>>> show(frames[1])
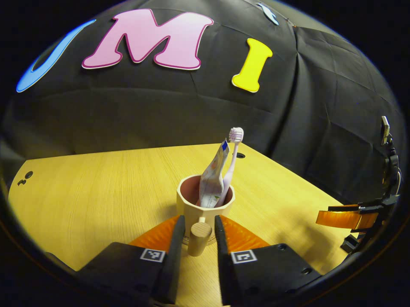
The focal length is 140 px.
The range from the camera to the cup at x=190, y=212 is 14.8 centimetres.
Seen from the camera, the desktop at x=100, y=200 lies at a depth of 20.8 centimetres.
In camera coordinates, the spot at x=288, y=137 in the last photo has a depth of 62.0 centimetres.
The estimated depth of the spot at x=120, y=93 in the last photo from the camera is 29.9 centimetres.
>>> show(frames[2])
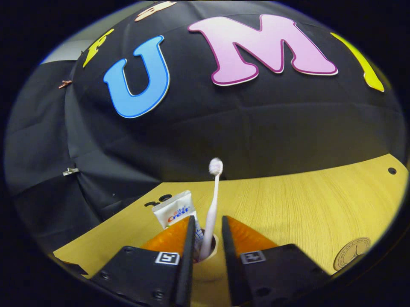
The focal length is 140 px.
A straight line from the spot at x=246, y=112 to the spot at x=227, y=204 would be 27.9 centimetres long.
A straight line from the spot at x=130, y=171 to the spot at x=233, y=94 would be 57.7 centimetres long.
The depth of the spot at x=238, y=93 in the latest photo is 30.6 centimetres.
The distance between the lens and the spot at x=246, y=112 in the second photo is 32.7 centimetres.
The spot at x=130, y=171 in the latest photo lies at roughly 58.8 centimetres from the camera.
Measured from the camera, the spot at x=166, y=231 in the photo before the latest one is 9.6 centimetres away.
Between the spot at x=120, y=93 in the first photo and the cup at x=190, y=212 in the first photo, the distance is 38.3 centimetres.
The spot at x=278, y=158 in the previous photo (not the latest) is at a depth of 68.4 centimetres.
